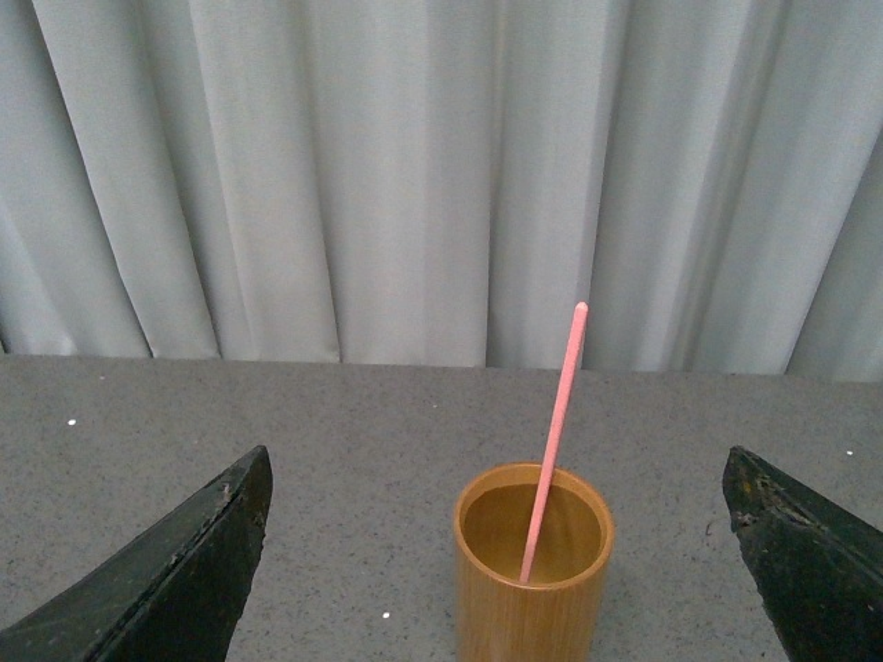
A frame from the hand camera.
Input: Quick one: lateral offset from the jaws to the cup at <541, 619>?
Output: right 1.6in
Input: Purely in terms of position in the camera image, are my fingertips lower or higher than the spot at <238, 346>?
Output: lower
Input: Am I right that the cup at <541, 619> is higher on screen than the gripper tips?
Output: no
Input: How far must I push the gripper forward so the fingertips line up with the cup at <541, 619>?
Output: 3.3in
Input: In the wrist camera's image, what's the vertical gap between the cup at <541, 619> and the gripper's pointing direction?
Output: down 7.1in
